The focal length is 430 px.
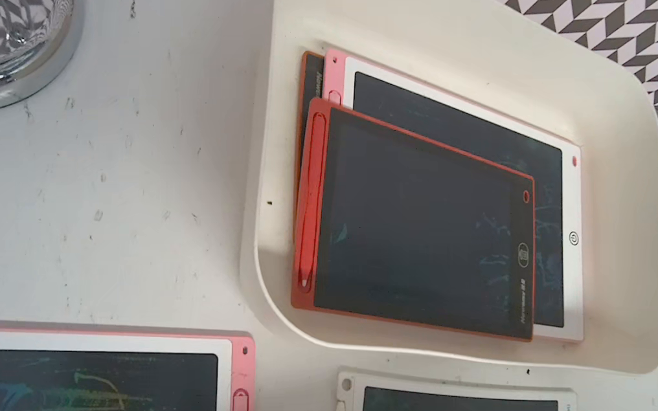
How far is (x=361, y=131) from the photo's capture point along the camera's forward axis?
0.353m

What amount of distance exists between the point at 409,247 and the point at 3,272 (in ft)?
0.926

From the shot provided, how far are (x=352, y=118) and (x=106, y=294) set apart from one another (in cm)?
21.6

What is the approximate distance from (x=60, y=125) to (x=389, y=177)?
0.784 ft

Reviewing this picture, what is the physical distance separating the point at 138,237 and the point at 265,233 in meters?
0.091

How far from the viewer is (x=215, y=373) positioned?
0.281 metres

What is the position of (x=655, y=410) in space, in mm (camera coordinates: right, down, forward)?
(352, 209, 473)

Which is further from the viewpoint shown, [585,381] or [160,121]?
[585,381]

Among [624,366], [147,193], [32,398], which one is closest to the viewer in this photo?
[32,398]

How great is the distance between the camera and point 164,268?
286 mm

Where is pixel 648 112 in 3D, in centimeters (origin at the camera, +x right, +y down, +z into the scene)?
(29.7, -7.8, 44.5)

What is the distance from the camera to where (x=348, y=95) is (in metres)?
0.371

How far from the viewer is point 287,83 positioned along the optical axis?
36.3 cm

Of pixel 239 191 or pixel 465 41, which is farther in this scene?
pixel 465 41

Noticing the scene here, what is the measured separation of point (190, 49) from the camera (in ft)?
1.135

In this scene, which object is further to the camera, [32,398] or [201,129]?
[201,129]

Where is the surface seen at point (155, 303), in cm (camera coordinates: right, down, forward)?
(-11.5, 6.1, 27.5)

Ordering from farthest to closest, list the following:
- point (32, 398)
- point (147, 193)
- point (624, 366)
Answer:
point (624, 366) → point (147, 193) → point (32, 398)

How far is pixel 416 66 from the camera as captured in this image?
0.420 metres

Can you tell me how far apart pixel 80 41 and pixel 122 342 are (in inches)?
7.71

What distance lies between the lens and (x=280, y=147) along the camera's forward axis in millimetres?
350

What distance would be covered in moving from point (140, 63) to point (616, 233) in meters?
0.449

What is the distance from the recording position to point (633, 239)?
43.0 cm
